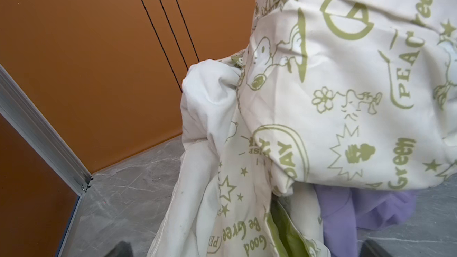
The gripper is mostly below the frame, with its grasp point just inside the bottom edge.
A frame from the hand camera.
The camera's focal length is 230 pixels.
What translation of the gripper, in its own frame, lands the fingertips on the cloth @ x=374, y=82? Right 66 millimeters, up 51 millimeters and forward 54 millimeters
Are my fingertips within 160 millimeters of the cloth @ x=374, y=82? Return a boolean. True
